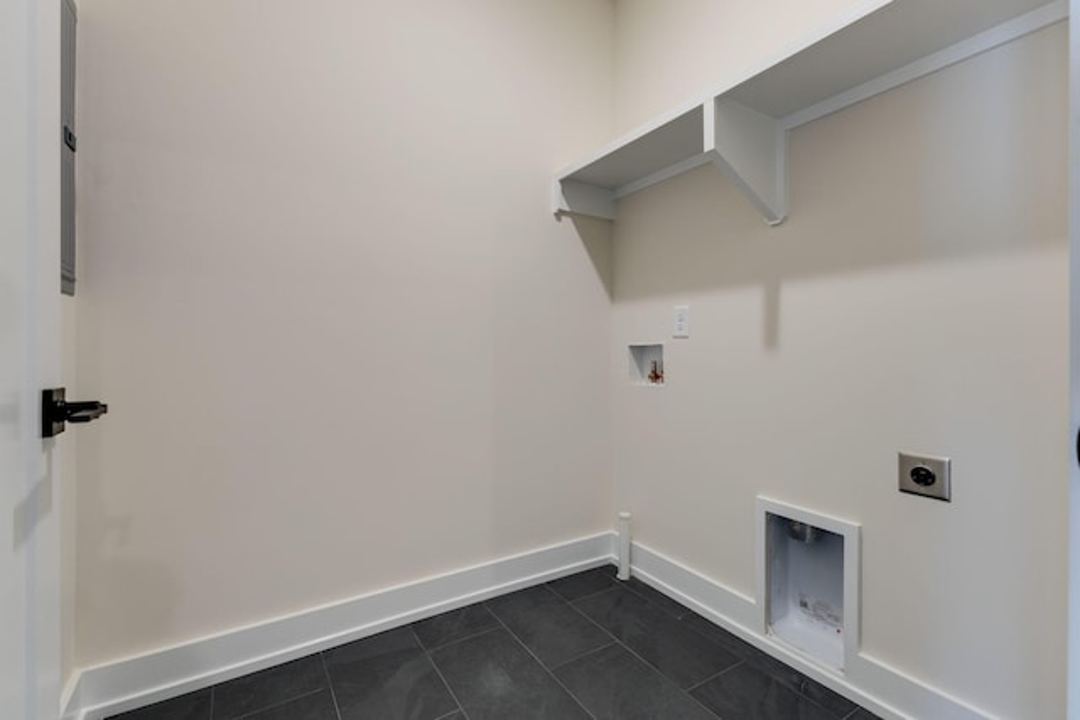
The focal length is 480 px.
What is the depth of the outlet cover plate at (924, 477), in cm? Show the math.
Opposite edges: (898, 477), (950, 477)
Physical span: about 13.5 cm
Span in the image = 950 - 898 = 52 px
Depth = focal length * physical span / span in the image = 480 * 13.5 / 52 = 124.6 cm
